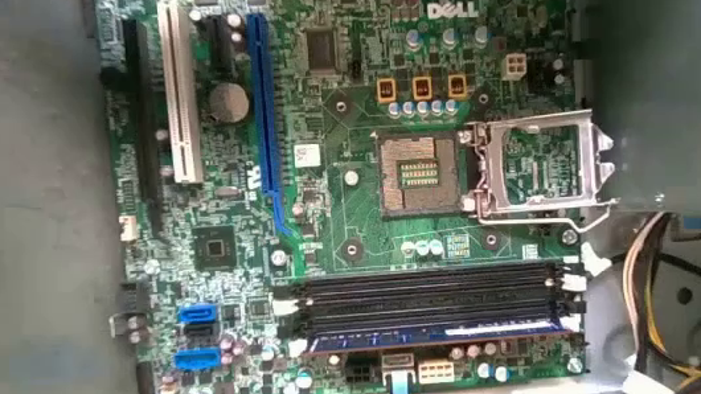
How far is the ram at (438, 331) from where the picture was taken? about 26.9cm
The empty processor socket at (418, 176) less wide than 5cm? Yes or no? yes
what is distance of the empty processor socket at (418, 176) to the camera about 27.5cm
In this picture, how far from the camera is the motherboard at (373, 131)? about 27.2cm
